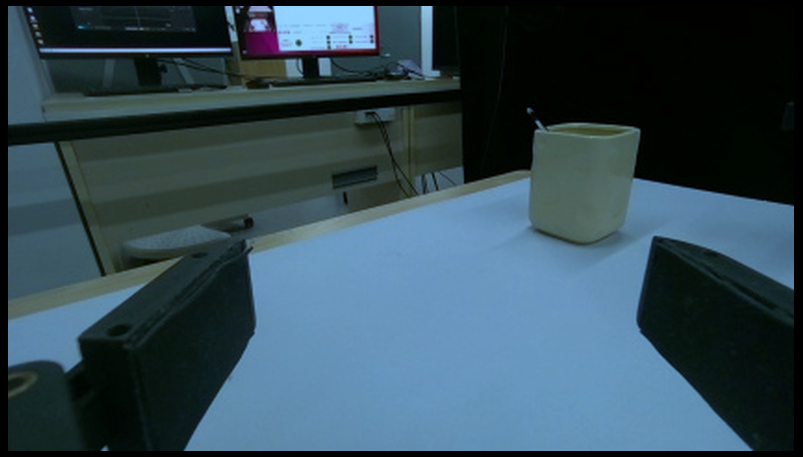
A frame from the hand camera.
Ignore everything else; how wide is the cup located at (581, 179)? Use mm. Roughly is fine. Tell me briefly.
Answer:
Best guess: 98 millimeters.
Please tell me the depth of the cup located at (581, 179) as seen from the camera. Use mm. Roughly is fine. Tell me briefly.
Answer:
Around 380 millimeters.
